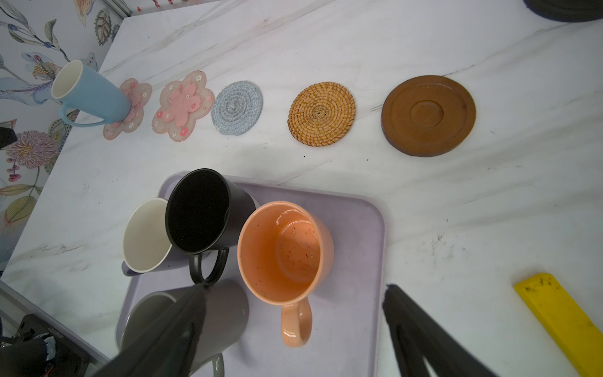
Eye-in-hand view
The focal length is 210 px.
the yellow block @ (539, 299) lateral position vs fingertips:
0.23 m to the right
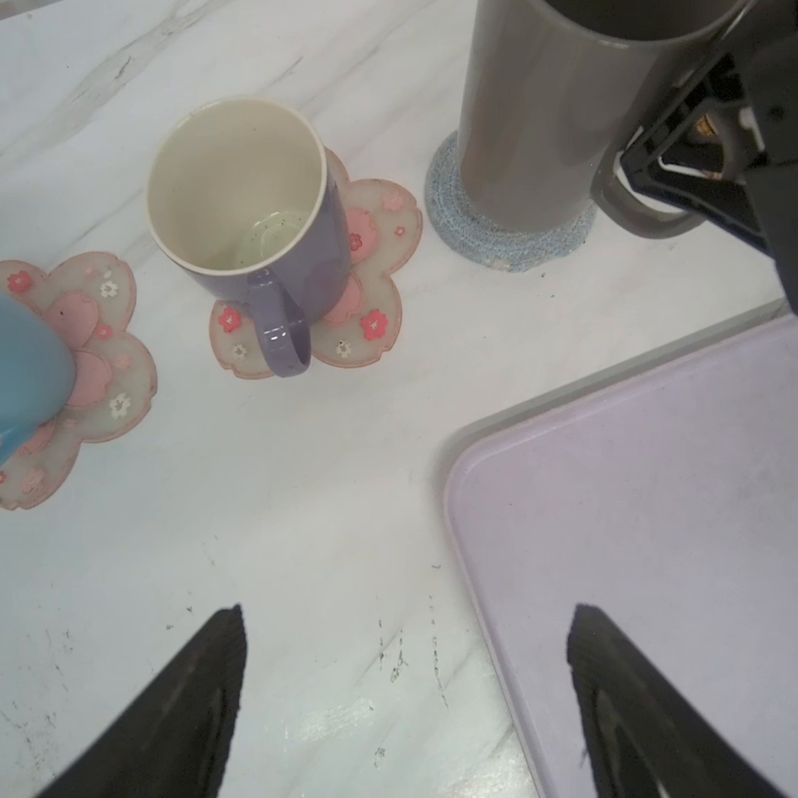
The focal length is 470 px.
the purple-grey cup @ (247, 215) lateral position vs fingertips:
0.10 m to the left
